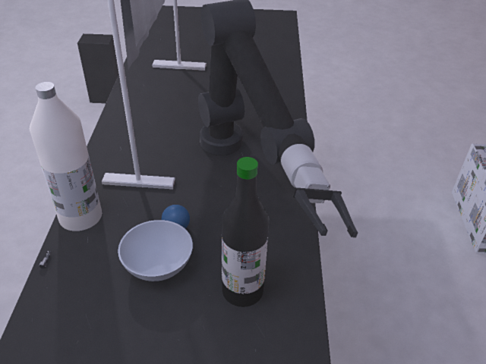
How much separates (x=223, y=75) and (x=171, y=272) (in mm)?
435

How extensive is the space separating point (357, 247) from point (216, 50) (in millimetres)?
1263

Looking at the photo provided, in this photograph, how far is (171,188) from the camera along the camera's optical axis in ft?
3.650

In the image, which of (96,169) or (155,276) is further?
(96,169)

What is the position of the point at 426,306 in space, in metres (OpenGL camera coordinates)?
(0.673, -0.458, -1.834)

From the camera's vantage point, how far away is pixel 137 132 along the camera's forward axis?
1272 mm

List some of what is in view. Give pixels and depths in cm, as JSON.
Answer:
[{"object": "bowl", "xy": [155, 249], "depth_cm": 97.8}]

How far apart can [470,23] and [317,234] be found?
10.929 ft

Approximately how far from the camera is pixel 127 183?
3.651 feet

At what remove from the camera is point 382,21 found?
12.064 ft

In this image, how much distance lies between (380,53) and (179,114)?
2.344 meters

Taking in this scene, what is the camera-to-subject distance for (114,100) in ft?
4.526

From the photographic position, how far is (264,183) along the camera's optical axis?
1137 mm

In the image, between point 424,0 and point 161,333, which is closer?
point 161,333

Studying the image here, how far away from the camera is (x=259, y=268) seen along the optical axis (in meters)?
0.832

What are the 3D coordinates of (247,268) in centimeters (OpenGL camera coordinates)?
(0.8, -14.1, -81.8)

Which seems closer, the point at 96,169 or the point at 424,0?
the point at 96,169

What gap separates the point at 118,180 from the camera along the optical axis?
43.99 inches
